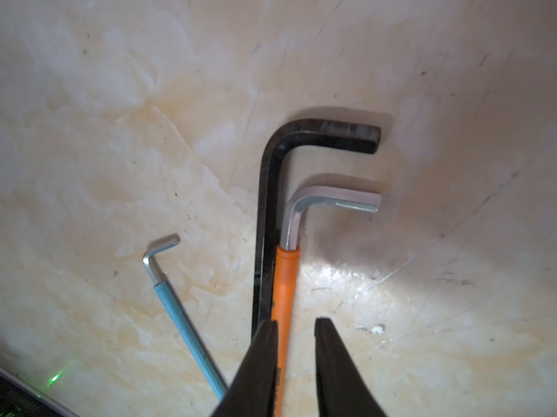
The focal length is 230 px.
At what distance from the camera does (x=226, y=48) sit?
10.3 cm

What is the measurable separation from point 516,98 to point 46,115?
9.02 inches

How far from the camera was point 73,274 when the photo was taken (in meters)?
0.178

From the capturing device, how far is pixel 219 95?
11.0 centimetres

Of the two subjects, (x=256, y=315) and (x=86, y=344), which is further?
(x=86, y=344)

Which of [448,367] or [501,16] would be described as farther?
[448,367]

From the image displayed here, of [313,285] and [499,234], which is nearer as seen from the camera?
[499,234]

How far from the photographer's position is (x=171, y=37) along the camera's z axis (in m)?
0.109

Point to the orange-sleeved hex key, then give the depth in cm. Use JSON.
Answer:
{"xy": [286, 285], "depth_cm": 11.9}

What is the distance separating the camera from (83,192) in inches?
5.99

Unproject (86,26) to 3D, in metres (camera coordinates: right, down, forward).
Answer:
(-0.094, -0.084, 0.120)

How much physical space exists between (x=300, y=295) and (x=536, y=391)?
0.387 ft

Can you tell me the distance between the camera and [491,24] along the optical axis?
2.97 inches

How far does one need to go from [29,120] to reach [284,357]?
0.201 meters

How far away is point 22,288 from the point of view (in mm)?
202

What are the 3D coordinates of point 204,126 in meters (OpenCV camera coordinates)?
(-0.036, -0.038, 0.116)

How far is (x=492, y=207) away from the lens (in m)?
0.090

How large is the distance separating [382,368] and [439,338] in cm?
3.4
